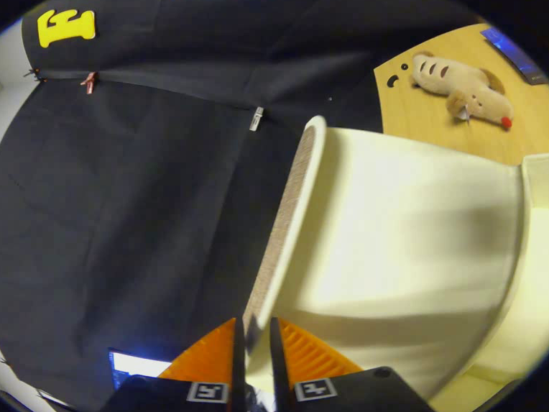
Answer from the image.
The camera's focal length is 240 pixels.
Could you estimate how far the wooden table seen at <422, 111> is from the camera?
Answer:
0.394 meters
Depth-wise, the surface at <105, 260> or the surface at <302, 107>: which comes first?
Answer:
the surface at <105, 260>
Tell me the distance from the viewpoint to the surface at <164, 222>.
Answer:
0.711 meters
